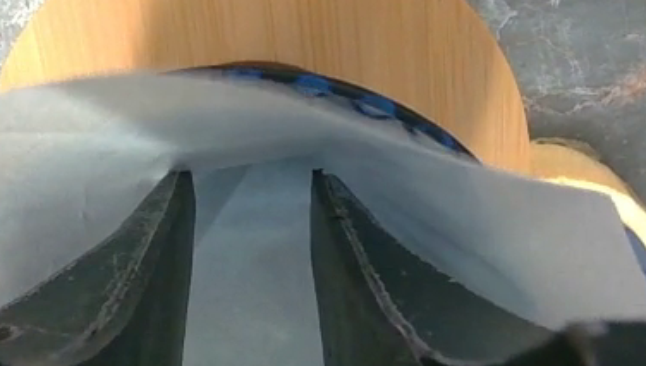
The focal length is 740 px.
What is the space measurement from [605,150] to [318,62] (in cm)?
21.5

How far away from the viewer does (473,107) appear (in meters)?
0.16

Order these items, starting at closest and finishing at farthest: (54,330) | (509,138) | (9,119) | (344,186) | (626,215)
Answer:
(54,330) → (9,119) → (344,186) → (509,138) → (626,215)

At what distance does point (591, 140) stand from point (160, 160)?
241mm

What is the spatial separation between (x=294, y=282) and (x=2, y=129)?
68 mm

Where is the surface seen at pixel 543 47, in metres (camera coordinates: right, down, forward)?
(0.088, -0.055, 0.302)

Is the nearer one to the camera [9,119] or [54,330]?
[54,330]

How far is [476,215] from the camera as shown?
0.395ft

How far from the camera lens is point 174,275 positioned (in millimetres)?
115

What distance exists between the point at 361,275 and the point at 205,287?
0.07 meters

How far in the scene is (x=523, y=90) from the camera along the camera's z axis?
31.1 centimetres

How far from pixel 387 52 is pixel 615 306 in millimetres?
63

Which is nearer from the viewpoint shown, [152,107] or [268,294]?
[152,107]

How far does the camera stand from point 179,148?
0.13m

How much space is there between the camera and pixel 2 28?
0.943ft

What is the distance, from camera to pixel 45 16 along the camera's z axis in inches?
5.62

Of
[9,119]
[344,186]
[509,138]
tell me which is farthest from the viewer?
[509,138]

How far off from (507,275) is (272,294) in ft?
0.17

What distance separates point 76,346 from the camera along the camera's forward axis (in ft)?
0.23

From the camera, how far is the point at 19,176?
4.57 inches

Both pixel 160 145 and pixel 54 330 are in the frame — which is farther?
pixel 160 145

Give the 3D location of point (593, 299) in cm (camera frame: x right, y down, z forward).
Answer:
(4.1, 1.7, 11.9)

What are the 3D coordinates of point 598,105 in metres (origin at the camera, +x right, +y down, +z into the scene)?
(0.114, -0.033, 0.316)
